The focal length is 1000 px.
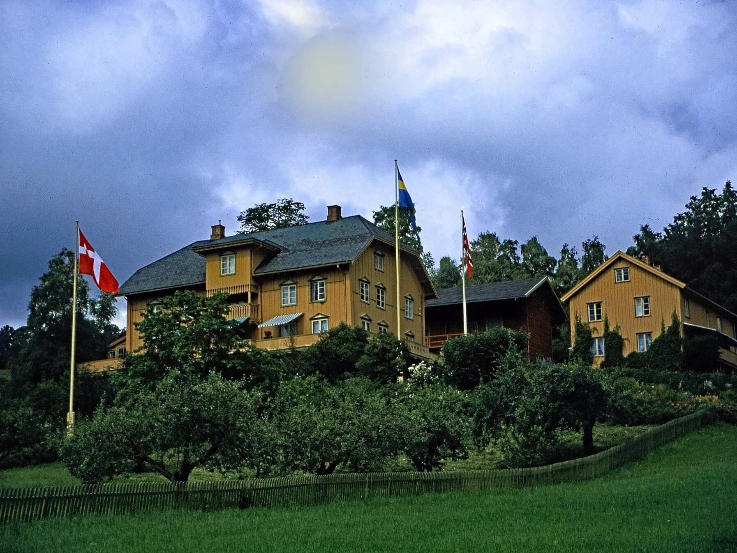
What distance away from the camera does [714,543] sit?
2015 centimetres

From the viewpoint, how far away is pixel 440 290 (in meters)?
74.8

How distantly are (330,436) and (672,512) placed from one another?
1208cm

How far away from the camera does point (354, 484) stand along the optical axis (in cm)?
2903

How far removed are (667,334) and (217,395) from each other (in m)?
41.7

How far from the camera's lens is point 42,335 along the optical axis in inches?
2460

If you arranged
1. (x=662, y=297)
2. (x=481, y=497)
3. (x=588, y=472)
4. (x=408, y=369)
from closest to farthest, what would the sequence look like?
(x=481, y=497) → (x=588, y=472) → (x=408, y=369) → (x=662, y=297)

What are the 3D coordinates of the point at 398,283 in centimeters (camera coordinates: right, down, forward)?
(181, 44, 5965)

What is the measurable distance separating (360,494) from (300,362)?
2562 centimetres

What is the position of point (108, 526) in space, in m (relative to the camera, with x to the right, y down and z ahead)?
(-5.81, 5.60, 22.39)

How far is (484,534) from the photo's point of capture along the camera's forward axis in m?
22.2

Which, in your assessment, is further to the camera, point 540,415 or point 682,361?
point 682,361

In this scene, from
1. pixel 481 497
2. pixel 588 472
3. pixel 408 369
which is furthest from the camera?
pixel 408 369

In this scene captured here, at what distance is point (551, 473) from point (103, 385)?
104 feet

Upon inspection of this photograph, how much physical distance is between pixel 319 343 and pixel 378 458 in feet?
71.2

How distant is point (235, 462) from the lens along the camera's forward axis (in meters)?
30.4

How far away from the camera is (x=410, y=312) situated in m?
65.1

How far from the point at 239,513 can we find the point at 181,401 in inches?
212

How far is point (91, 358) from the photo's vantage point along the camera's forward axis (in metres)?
66.6

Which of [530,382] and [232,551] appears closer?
[232,551]

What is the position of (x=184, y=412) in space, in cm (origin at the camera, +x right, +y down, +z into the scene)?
(-542, 400, 2949)

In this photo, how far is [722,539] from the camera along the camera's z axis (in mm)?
20467

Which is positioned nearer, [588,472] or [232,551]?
[232,551]
